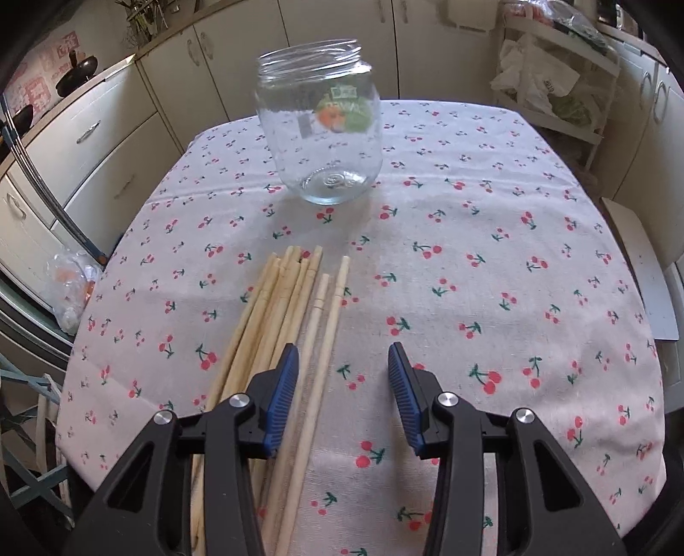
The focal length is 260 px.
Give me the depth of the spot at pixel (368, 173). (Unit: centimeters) 19.0 cm.
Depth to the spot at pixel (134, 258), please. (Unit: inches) 7.9 in.
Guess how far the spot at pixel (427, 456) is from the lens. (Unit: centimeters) 6.5 cm.
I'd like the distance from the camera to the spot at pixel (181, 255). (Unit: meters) 0.191 m.
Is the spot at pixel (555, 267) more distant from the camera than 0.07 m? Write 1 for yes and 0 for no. 1
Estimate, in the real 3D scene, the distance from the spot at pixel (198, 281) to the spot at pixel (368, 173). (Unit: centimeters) 15.3 cm.
